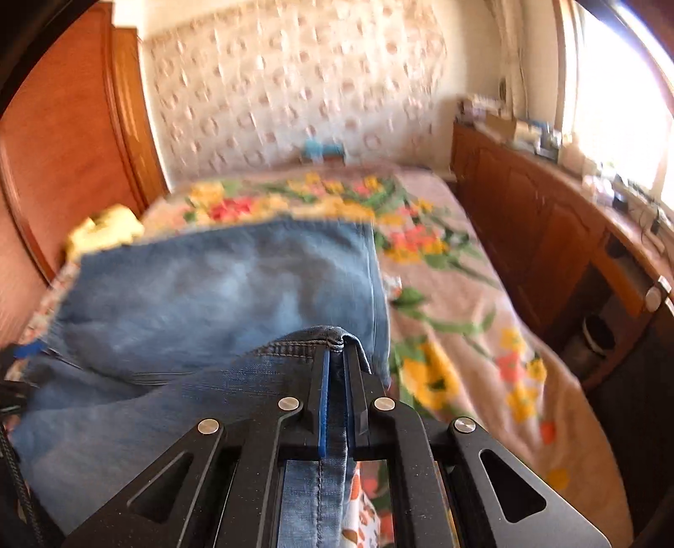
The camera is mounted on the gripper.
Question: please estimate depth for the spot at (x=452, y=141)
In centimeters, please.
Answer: approx. 162.5 centimeters

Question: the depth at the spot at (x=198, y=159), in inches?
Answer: approx. 70.2 inches

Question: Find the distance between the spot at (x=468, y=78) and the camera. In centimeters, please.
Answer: approx. 127.8 centimeters

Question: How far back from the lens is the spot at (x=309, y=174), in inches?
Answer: approx. 48.6 inches

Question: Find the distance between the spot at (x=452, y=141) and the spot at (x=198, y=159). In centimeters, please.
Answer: approx. 198.3 centimeters

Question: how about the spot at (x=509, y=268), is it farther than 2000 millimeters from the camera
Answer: no

